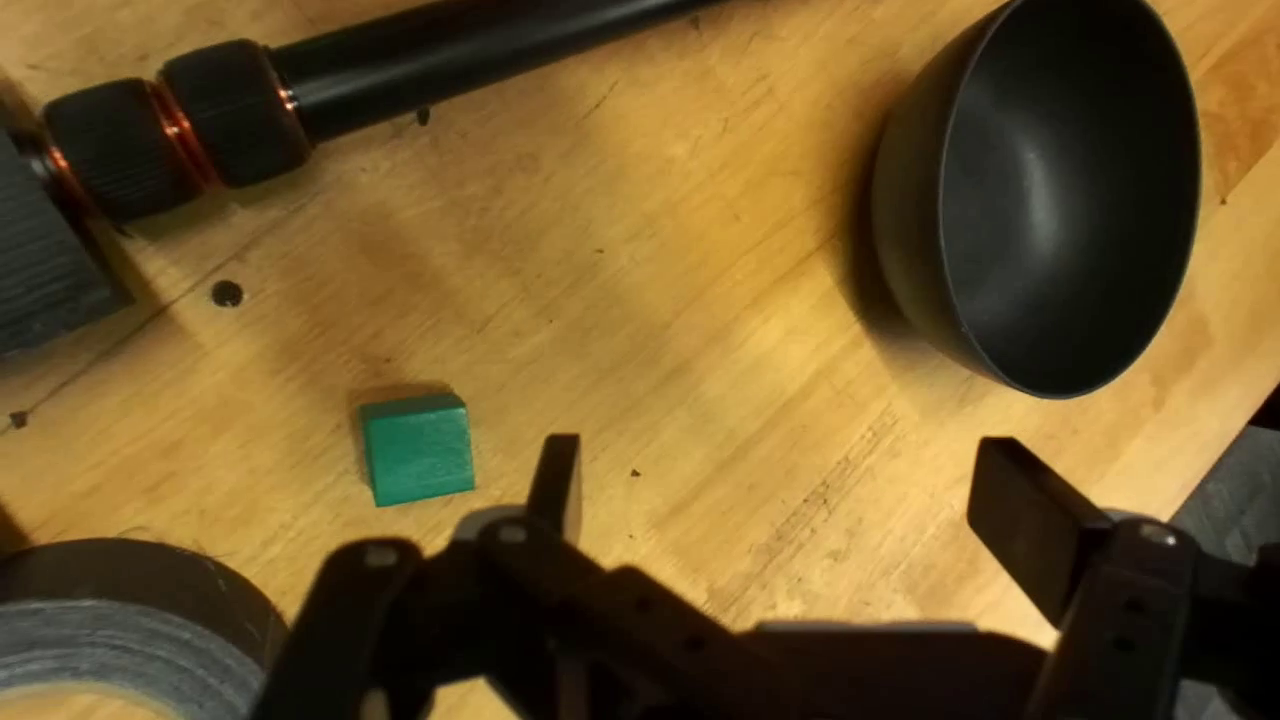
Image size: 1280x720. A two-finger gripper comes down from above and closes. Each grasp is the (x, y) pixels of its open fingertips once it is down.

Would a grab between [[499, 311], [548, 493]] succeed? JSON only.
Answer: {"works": false, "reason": "misses"}

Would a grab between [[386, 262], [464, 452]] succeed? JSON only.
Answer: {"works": false, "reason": "finger_hits_object"}

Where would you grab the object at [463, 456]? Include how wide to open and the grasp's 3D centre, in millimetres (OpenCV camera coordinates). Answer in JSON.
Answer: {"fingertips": [[332, 452], [489, 430]], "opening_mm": 56, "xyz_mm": [-84, 28, 269]}

